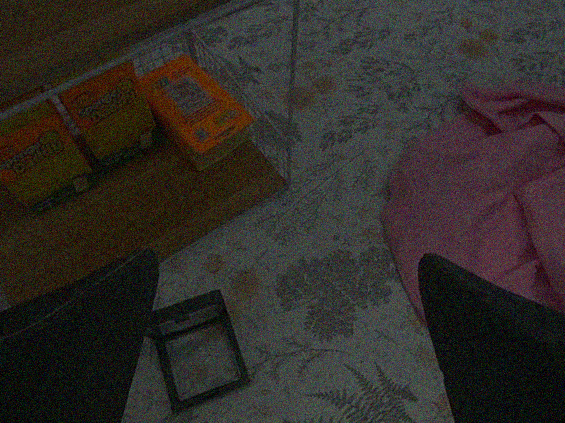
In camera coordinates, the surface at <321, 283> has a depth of 17.4 inches.
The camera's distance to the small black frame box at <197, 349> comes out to 16.2 inches.
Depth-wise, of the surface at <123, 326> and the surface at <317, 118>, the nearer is the surface at <123, 326>.
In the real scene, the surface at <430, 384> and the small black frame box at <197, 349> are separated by 8.4 inches, point to point.
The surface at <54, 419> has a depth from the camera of 3.4 inches.
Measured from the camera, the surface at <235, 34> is 24.1 inches away.
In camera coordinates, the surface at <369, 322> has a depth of 16.7 inches.
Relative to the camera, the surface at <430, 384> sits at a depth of 15.6 inches.
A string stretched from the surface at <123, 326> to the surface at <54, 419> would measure 1.4 inches.
